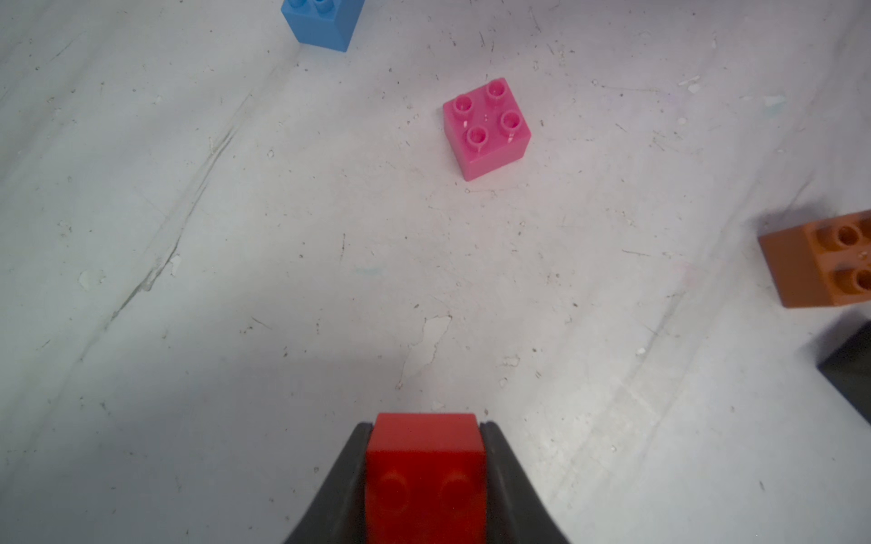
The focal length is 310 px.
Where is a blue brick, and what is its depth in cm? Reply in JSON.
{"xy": [322, 21], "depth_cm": 16.0}
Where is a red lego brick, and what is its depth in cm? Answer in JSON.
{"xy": [488, 133], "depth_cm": 13.9}
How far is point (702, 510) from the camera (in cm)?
12.4
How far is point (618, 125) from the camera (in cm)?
15.2
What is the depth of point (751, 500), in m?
0.123
